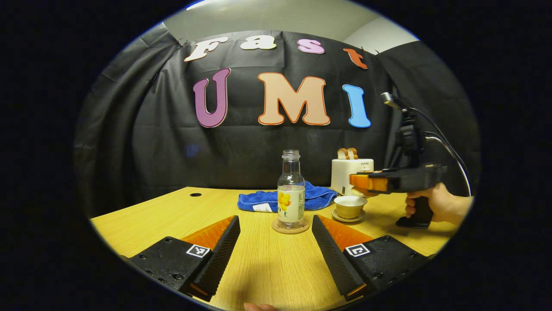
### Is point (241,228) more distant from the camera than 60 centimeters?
no

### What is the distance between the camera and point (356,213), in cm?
26.5 centimeters

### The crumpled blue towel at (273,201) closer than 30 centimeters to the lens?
no

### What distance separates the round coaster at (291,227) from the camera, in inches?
10.7 inches

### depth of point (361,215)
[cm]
26.9 centimeters

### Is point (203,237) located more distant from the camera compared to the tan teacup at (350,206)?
no

